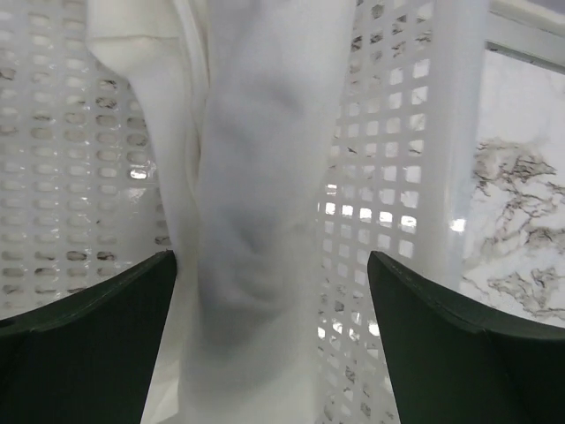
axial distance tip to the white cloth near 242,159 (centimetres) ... 2
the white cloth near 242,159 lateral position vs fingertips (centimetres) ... left: 1
